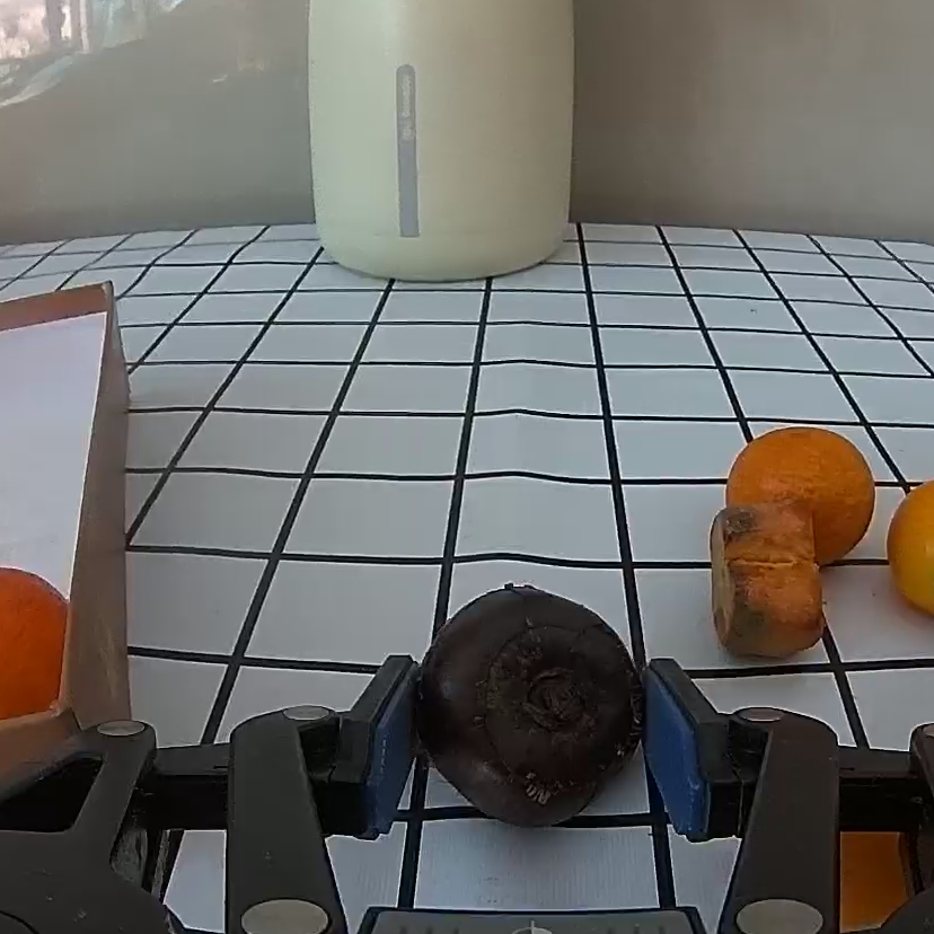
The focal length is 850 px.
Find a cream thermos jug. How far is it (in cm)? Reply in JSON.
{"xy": [441, 35], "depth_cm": 33.3}
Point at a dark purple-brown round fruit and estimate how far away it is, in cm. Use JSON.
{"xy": [529, 717], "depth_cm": 13.5}
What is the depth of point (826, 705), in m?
0.18
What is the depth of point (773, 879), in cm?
6.7
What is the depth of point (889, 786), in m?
0.09
